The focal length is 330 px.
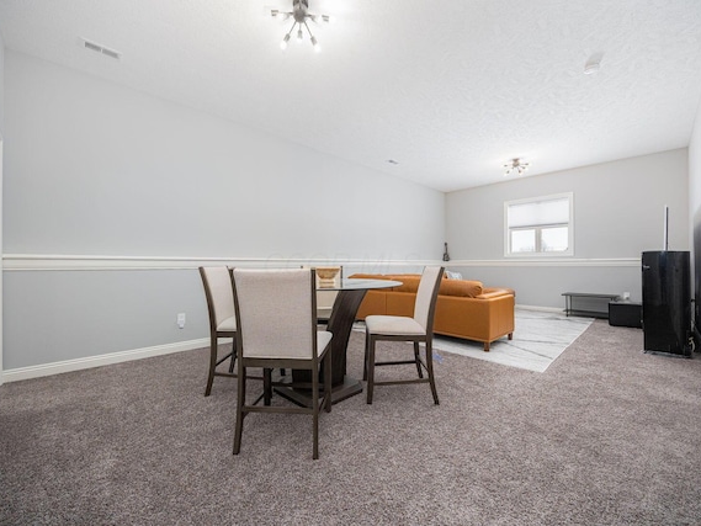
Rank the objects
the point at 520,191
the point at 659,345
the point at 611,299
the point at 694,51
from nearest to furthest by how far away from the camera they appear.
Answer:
the point at 694,51
the point at 659,345
the point at 611,299
the point at 520,191

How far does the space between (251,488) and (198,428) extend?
0.66 meters

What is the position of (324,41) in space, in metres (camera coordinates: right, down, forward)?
(-0.21, -1.77, 2.62)

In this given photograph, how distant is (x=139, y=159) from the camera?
3.26 meters

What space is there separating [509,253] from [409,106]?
14.9 ft

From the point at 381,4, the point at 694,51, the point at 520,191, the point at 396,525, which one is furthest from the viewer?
the point at 520,191

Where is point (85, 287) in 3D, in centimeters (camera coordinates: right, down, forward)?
(-239, 22, 291)

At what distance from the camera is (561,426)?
1.90 metres

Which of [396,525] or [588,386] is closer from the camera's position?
[396,525]

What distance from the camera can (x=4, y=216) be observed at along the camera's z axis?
256 cm

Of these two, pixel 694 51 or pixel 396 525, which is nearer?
pixel 396 525

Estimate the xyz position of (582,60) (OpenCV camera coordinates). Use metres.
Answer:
(2.00, -1.75, 2.92)

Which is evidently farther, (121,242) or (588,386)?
(121,242)

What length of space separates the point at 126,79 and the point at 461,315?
4.15m

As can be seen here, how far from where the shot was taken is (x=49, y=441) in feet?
5.48

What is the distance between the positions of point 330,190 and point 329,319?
11.3 feet

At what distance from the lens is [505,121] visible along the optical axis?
4.13 meters

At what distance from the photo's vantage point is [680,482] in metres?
1.43

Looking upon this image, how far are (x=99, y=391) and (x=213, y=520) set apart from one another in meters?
1.79

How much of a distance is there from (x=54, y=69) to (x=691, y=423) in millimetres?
5310

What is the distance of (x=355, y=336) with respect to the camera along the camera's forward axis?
13.3ft

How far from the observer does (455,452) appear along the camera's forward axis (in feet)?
5.31

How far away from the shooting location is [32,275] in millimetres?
2662
